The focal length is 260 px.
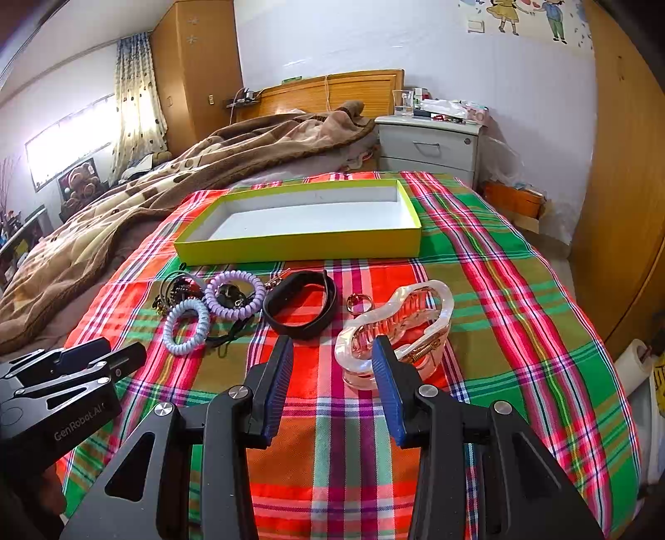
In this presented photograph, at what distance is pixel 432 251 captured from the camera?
0.253m

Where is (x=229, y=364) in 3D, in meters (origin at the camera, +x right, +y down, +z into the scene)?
(-0.074, 0.062, 0.170)

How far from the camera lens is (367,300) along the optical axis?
0.212 meters

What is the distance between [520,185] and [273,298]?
124.3cm

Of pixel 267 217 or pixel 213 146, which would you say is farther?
pixel 213 146

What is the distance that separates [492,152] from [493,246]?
98.3 centimetres

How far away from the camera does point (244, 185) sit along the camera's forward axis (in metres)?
0.618

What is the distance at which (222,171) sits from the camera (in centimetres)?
61.9

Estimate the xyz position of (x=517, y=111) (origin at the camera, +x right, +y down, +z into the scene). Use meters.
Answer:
(0.903, -0.809, 0.784)

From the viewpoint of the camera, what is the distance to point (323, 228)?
0.307 meters

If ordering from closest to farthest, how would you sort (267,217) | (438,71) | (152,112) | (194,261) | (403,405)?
(403,405) → (194,261) → (267,217) → (438,71) → (152,112)

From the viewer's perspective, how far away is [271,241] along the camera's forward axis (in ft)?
0.813

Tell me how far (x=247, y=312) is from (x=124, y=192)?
46.35 inches

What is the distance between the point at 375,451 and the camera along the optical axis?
0.117 metres

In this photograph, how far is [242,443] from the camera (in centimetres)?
6.1

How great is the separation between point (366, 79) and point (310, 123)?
0.455 m

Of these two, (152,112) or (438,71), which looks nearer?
(438,71)

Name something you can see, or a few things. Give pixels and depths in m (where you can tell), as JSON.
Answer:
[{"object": "lilac coil band", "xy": [235, 295]}, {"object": "black wristband", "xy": [301, 305], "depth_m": 0.213}, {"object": "grey nightstand", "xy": [428, 146], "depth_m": 0.799}, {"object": "gold ring", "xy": [360, 301]}, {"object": "pale blue coil band", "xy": [186, 320]}, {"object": "shallow yellow-green box", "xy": [299, 245], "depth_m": 0.250}]
